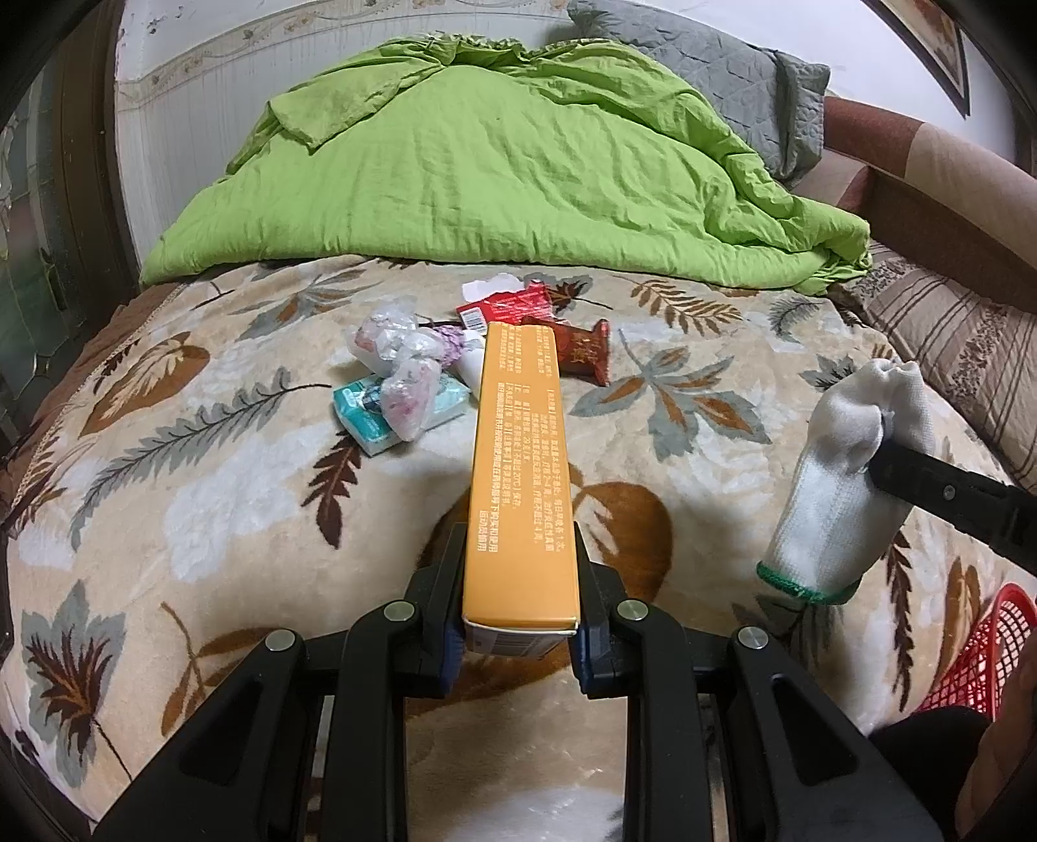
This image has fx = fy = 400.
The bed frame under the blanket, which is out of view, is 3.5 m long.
What's the camera's distance to the teal tissue pack at 363,409? I need it in centimeters. Just the number.
Answer:
23.0
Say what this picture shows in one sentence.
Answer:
A black gripper holds a box above a bed with a leaf-patterned cover, with a few small packets lying further back.
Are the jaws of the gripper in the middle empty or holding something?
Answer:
Holding something
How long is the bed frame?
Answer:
The bed frame is 3.5 m long.
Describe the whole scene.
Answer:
A gripper is working over a bed covered with a beige, leaf-patterned blanket, where small packets and plastic bags lie in a loose pile. A bright green duvet is heaped at the back near a grey pillow. On the right, a second black gripper holds a white knitted item with a green edge, near a red plastic basket.
is the long orange box at 519,467 thinner than 5cm across
Answer yes or no.
Answer:
Yes.
